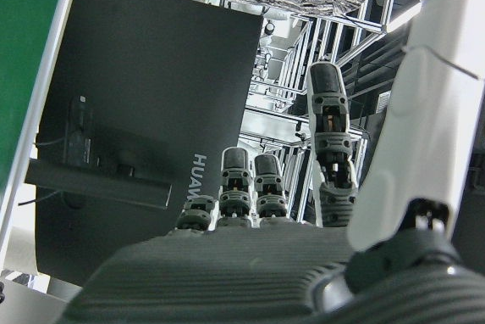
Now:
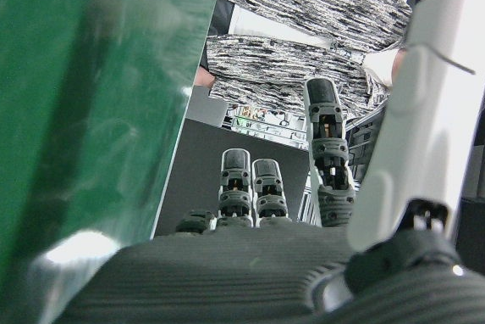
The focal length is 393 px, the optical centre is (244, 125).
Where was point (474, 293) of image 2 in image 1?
on the gripper
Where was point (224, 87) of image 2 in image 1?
out of view
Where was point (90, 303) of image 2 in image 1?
on the gripper
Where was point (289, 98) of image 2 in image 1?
out of view
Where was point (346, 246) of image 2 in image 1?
on the gripper
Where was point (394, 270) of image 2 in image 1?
on the gripper
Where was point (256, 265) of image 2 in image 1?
on the gripper
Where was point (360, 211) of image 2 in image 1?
on the gripper
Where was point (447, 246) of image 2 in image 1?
on the gripper
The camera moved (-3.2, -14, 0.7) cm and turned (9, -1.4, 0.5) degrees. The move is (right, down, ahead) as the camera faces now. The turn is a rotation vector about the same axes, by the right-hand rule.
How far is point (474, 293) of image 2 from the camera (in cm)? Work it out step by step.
In image 1: it moves with the camera, so can't triangulate
Estimated depth ~ 6.5 cm
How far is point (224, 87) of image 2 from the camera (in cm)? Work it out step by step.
In image 1: out of view, so can't triangulate
Estimated depth ~ 132.2 cm
